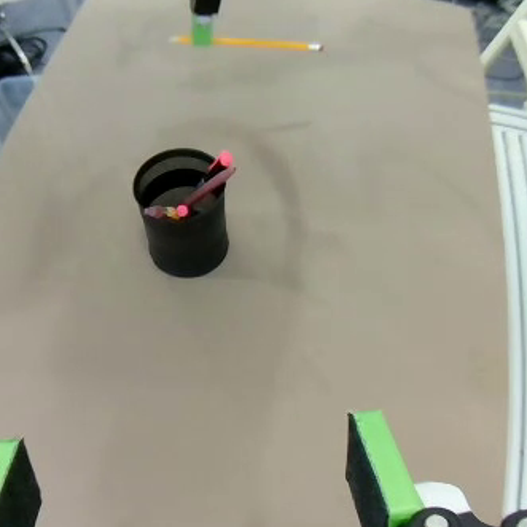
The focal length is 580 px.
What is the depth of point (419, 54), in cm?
71.3
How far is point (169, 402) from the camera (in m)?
0.515
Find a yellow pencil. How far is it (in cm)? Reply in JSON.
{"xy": [175, 40], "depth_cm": 76.2}
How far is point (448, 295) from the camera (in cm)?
53.7
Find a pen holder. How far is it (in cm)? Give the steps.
Pixel: (190, 244)
Endpoints: (169, 152), (202, 275)
Apparent size = sqrt((202 - 169)^2 + (275 - 152)^2) = 127 px
True size ≈ 12.4 cm
Distance = focal length * true size / apparent size = 580 * 12.4 / 127 = 56.6 cm
